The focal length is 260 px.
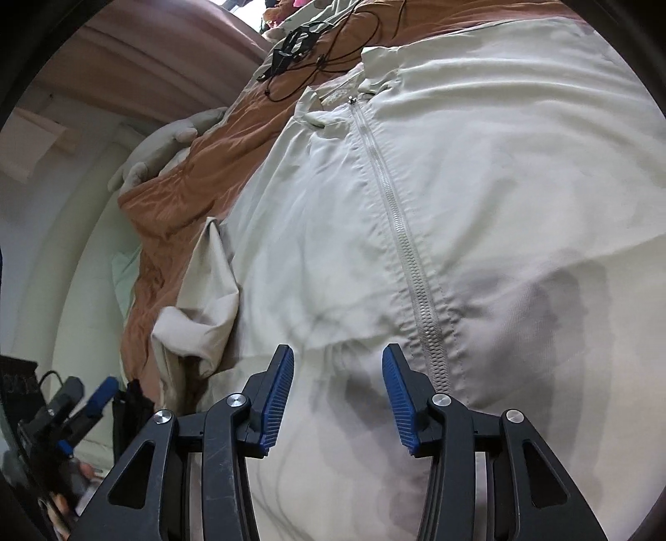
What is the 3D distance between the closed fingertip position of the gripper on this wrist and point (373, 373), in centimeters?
3.0

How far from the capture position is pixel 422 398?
0.259 ft

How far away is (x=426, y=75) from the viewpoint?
0.20 m

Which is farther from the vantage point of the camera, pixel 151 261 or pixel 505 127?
pixel 151 261

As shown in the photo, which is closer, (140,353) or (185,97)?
(140,353)

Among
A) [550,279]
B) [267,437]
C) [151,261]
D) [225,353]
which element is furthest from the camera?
[151,261]

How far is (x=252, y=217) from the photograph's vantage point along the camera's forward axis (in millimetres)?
337

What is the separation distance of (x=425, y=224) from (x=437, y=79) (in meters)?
0.19

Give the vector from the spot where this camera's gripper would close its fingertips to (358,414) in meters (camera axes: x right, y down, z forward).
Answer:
(0.013, 0.039, 0.009)

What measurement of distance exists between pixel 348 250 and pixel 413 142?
112 mm

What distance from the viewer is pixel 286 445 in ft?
0.52

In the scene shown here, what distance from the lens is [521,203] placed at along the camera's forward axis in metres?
0.11

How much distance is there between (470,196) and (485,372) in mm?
106

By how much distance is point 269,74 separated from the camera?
44.8 cm

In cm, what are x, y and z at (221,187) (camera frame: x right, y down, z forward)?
(-26.0, -22.8, 51.7)

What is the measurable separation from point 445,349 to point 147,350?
79.4 cm

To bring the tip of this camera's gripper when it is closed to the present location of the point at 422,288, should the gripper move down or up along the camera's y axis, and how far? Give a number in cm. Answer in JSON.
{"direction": "up", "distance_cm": 3.6}

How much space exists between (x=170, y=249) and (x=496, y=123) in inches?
33.61

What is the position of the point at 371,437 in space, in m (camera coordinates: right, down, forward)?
(0.021, 0.085, 0.126)

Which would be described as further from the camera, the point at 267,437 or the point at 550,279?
the point at 550,279

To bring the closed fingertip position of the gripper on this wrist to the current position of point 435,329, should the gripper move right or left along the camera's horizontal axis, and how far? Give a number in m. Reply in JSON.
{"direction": "right", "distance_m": 0.053}

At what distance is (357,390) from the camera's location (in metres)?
0.15

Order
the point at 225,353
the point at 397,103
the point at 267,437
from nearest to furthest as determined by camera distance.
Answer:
the point at 267,437
the point at 397,103
the point at 225,353

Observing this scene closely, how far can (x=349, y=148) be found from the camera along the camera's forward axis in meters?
0.25

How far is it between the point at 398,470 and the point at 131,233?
1.28 metres

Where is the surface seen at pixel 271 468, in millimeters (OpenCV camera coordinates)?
(-47, 137, 153)

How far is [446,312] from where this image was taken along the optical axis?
0.422 ft
